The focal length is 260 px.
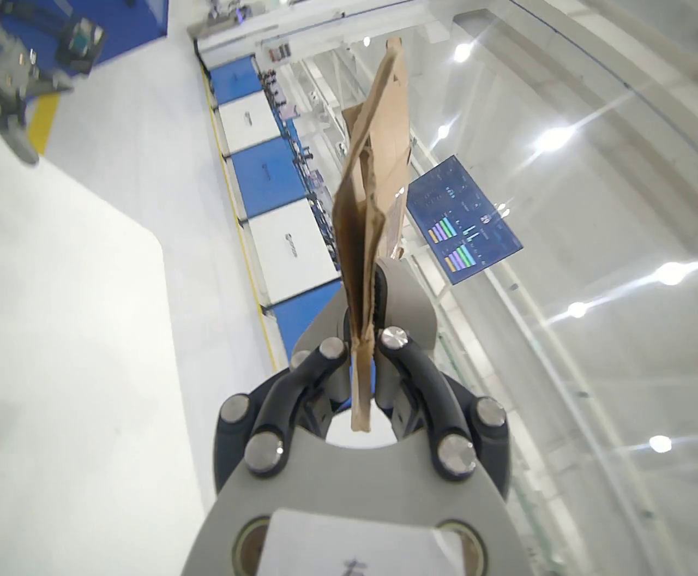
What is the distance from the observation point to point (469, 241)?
3711 mm

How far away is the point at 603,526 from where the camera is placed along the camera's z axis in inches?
139.93

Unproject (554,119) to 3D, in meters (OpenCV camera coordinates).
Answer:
(2.798, -2.230, 3.650)

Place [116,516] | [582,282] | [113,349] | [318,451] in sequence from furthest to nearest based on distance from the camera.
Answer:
[582,282], [113,349], [116,516], [318,451]

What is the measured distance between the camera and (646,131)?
9.276 ft

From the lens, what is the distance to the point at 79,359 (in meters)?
0.400

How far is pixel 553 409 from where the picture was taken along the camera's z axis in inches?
162.47

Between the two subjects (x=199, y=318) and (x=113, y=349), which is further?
(x=199, y=318)

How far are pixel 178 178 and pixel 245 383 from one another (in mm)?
2239

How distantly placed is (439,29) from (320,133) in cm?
305.2

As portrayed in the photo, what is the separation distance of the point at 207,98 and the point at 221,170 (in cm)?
186.0

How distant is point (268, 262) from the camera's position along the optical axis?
12.690 feet

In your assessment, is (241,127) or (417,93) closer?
(241,127)

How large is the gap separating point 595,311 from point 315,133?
5.871 metres

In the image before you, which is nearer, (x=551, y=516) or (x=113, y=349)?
(x=113, y=349)

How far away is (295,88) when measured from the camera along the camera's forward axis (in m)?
5.634

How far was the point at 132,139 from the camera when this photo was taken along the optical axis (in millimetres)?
2058

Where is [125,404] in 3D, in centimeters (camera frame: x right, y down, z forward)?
(-43.9, 24.3, 45.5)

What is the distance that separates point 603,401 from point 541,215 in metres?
2.968

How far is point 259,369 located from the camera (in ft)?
9.546

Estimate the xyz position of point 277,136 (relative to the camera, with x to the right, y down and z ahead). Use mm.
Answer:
(-1461, -2530, 4686)

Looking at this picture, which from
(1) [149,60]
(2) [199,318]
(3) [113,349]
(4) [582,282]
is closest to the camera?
(3) [113,349]

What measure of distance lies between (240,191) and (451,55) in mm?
4723
